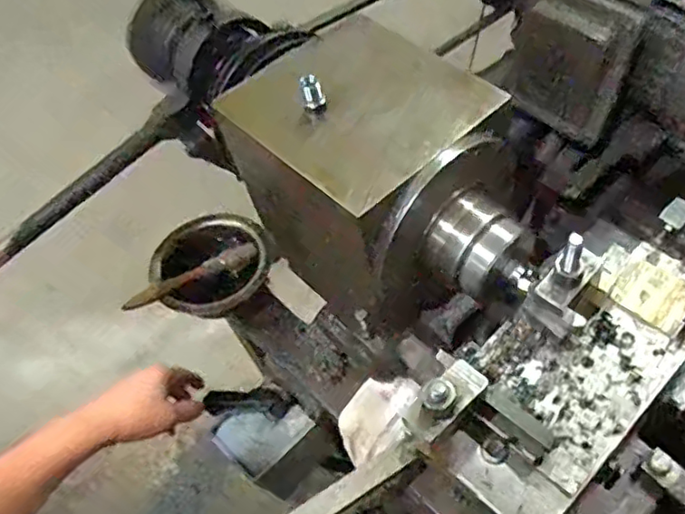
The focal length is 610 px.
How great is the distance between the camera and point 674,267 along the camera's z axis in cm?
48.1

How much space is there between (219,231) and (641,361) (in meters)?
0.481

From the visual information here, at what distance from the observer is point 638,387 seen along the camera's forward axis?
39.2cm

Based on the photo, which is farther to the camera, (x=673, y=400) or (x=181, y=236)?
(x=181, y=236)

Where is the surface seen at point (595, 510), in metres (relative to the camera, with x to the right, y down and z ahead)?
(0.177, 0.178, 0.405)

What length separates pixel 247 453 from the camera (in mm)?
697

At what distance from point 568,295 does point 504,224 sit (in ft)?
0.224

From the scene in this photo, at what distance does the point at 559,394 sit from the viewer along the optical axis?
400 mm

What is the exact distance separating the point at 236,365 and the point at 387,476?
1224mm

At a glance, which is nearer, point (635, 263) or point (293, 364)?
point (635, 263)

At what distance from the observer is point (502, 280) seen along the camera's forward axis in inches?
17.21

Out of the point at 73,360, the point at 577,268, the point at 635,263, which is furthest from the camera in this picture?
the point at 73,360

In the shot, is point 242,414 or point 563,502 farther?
point 242,414

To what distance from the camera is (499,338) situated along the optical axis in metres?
0.431

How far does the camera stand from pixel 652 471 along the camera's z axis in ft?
1.302

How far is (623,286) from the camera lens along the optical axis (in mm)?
481

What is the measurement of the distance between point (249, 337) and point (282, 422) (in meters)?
0.105

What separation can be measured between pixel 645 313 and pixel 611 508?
156 millimetres

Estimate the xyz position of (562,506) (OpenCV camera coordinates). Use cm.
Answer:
(13.5, 15.4, 35.8)

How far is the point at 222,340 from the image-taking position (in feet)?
5.143

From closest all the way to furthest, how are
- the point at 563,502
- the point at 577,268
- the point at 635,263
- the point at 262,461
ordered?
the point at 563,502, the point at 577,268, the point at 635,263, the point at 262,461

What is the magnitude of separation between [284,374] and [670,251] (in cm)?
43.3

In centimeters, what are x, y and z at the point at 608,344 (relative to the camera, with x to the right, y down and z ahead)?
(18.9, 6.2, 41.4)
